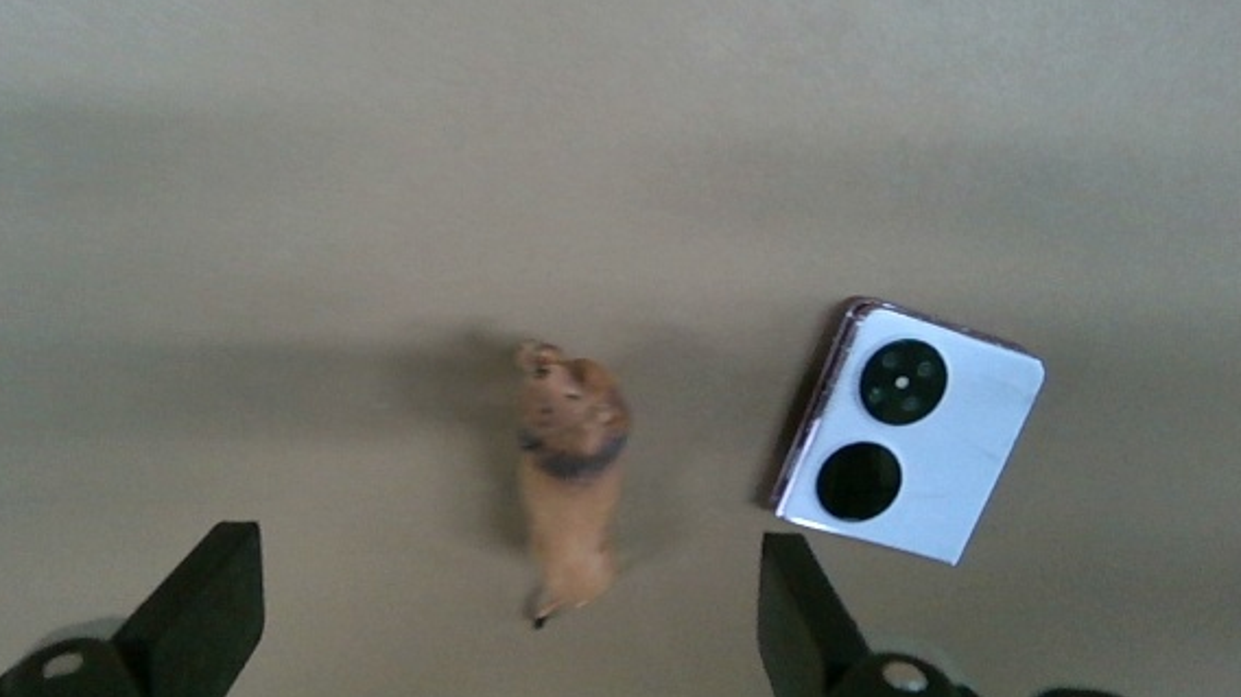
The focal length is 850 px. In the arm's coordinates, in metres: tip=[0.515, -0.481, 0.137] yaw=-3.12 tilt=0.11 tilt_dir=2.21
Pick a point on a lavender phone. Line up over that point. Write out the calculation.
Lavender phone: at (912, 435)
Going straight down, the gripper lands at: (512, 374)
Offset right in the image ≈ 0.139 m
Offset up in the image ≈ -0.024 m
Image right, in the arm's axes = (cos(yaw), sin(yaw)) = (cos(-3.12), sin(-3.12)) = (-1.000, -0.022)
Image up, in the arm's axes = (-sin(yaw), cos(yaw)) = (0.022, -1.000)
Move = offset right * image right + offset up * image up = 0.139 * (-1.000, -0.022) + (-0.024) * (0.022, -1.000) = (-0.140, 0.021) m
Goal = tip + move = (0.515, -0.481) + (-0.140, 0.021) = (0.375, -0.460) m
Distance to move = sqrt((-0.140)^2 + 0.021^2) = 0.142 m
Lined up already (within 0.02 m)? 0.142 >= 0.02, so no
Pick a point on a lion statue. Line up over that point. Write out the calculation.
Lion statue: at (571, 483)
Going straight down, the gripper lands at: (512, 374)
Offset right in the image ≈ 0.016 m
Offset up in the image ≈ -0.015 m
Image right, in the arm's axes = (cos(yaw), sin(yaw)) = (cos(-3.12), sin(-3.12)) = (-1.000, -0.022)
Image up, in the arm's axes = (-sin(yaw), cos(yaw)) = (0.022, -1.000)
Move = offset right * image right + offset up * image up = 0.016 * (-1.000, -0.022) + (-0.015) * (0.022, -1.000) = (-0.016, 0.015) m
Goal = tip + move = (0.515, -0.481) + (-0.016, 0.015) = (0.499, -0.466) m
Distance to move = sqrt((-0.016)^2 + 0.015^2) = 0.022 m
Lined up already (within 0.02 m)? 0.022 >= 0.02, so no
